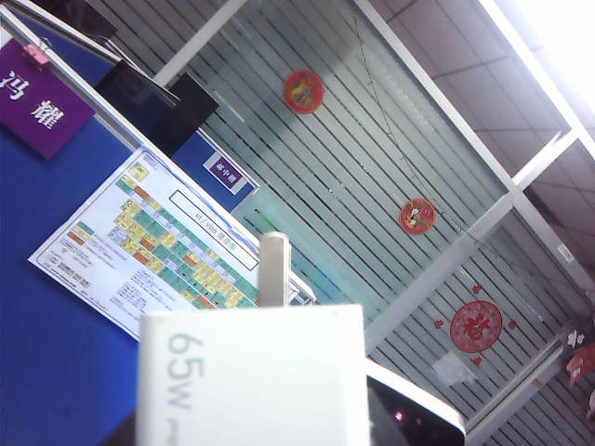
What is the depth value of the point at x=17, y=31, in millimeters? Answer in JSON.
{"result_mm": 369}
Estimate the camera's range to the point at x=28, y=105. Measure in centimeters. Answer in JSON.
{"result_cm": 38.7}
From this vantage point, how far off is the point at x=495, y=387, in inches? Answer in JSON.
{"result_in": 51.3}
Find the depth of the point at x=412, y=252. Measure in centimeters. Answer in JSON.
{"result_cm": 119.4}
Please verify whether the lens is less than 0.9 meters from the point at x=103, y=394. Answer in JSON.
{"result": true}
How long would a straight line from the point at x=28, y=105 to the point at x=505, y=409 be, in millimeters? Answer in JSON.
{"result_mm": 1418}
